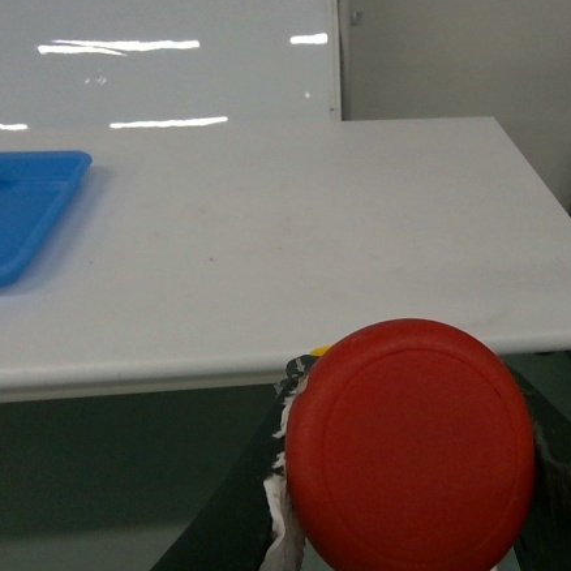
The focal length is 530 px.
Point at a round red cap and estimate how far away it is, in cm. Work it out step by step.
Position in the image: (409, 430)
Edges: (286, 445), (532, 445)
Size in the image = 532 - 286 = 246 px
True size ≈ 3.3 cm
Depth = focal length · true size / size in the image = 530 · 3.3 / 246 = 7.1 cm
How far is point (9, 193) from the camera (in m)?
0.664
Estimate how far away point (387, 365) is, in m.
0.073
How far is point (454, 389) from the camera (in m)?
0.073
